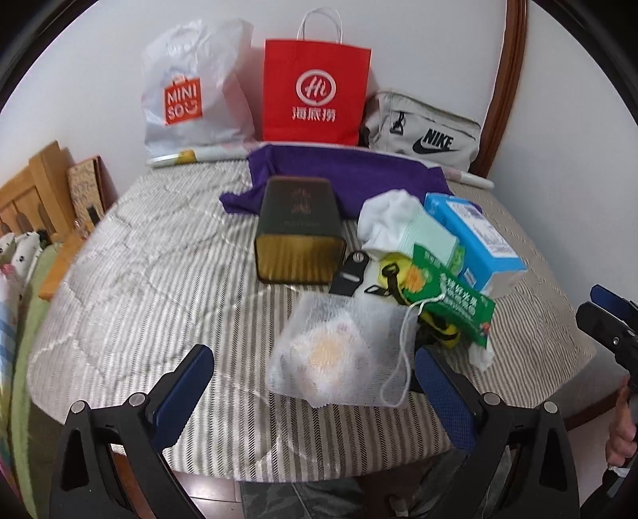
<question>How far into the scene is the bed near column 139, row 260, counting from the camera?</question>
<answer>9.7 in</answer>
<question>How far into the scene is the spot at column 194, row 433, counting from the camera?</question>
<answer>5.5 in</answer>
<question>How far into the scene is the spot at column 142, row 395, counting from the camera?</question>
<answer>2.4 in</answer>
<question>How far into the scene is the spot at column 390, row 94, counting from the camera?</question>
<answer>17.5 in</answer>
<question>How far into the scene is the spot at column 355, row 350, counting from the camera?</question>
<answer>7.5 in</answer>
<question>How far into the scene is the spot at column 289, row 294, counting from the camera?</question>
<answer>9.3 in</answer>
